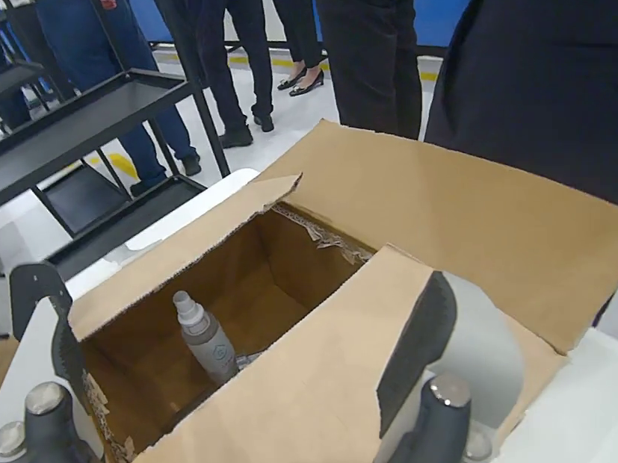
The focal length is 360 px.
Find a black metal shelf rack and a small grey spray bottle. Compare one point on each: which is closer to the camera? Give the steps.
Black metal shelf rack: pixel (38, 151), depth ≈ 68.5 cm
Small grey spray bottle: pixel (205, 337), depth ≈ 32.4 cm
Depths: 32.4 < 68.5
Answer: small grey spray bottle
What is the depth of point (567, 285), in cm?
20.1
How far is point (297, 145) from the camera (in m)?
0.39
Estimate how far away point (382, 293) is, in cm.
22.2
